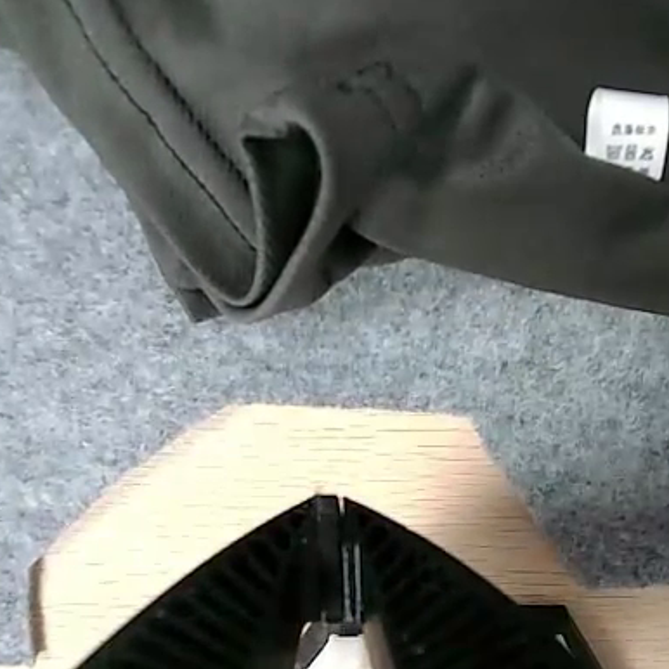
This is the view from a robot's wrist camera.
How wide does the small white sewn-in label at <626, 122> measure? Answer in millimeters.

17 mm.

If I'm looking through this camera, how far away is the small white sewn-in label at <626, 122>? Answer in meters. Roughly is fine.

0.16 m.

